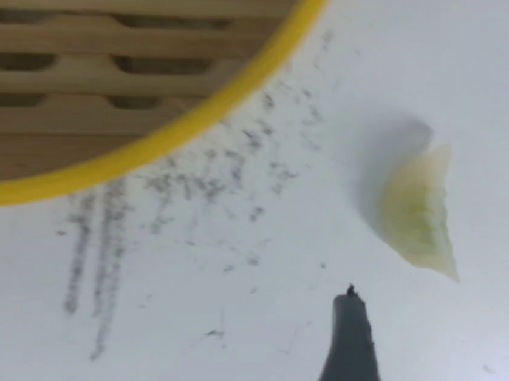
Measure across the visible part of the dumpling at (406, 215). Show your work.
True span: about 2.5 cm
Edge pixels: (382, 217), (446, 213)
Span in pixels = sqrt((446 - 382)^2 + (217 - 213)^2) = 64 px
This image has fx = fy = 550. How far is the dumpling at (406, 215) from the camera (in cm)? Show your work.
Distance from the camera = focal length * true span / span in pixels = 550 * 2.5 / 64 = 21.5 cm
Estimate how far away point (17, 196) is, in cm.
15.8
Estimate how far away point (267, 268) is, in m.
0.229
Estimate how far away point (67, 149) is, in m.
0.187
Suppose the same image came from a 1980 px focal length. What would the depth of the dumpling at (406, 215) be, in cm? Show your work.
Distance from the camera = focal length * true span / span in pixels = 1980 * 2.5 / 64 = 77.3 cm
